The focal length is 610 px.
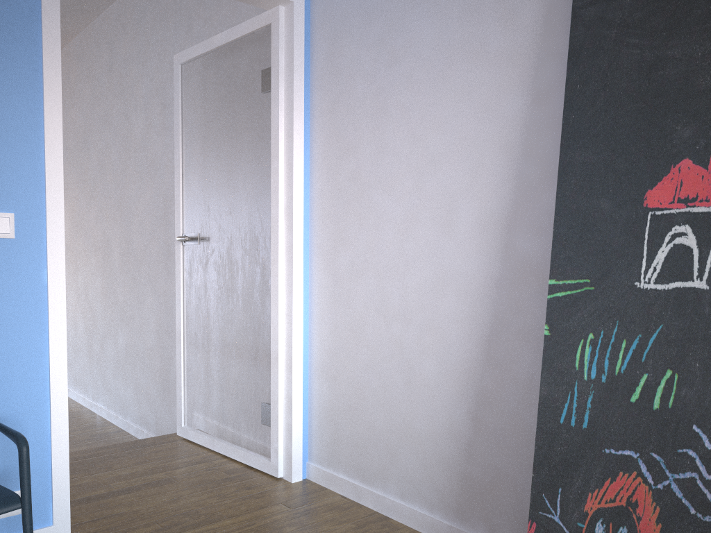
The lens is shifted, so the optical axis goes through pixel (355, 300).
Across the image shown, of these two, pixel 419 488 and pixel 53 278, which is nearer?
pixel 53 278

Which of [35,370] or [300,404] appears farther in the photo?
[300,404]

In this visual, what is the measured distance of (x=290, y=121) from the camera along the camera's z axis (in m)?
2.64

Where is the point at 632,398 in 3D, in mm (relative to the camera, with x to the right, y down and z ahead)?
(663, 233, 1469)

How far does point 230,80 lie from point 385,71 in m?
0.95

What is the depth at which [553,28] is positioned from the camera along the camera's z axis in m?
1.78

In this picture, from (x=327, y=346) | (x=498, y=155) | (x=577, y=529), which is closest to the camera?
(x=577, y=529)

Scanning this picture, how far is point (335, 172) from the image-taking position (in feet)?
8.40

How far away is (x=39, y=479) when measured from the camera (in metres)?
2.06

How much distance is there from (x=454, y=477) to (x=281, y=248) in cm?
122

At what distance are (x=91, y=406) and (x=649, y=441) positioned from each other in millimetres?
4713

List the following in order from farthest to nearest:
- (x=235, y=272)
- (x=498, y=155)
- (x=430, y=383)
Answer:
(x=235, y=272) > (x=430, y=383) > (x=498, y=155)

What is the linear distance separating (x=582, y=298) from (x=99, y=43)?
14.6ft

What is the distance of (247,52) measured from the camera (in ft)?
9.26

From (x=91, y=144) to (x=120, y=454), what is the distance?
2.89 meters

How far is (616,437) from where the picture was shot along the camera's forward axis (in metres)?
1.49

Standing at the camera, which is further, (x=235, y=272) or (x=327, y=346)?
(x=235, y=272)

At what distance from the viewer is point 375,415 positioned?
242 cm

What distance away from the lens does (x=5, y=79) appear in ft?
6.32

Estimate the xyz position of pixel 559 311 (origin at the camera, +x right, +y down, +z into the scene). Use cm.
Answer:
(54, 3, 163)

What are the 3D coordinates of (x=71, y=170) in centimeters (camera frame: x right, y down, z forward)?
(-247, -113, 535)

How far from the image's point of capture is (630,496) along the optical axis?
146cm

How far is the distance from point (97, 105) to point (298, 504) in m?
3.72
